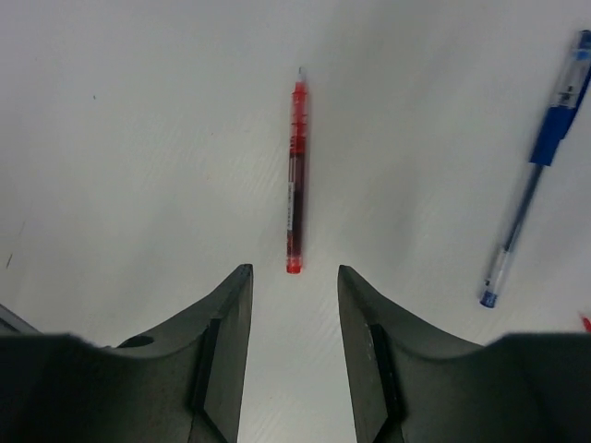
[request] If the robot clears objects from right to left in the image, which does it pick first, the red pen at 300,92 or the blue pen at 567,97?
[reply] the blue pen
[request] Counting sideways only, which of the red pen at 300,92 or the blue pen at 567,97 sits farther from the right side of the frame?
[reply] the red pen
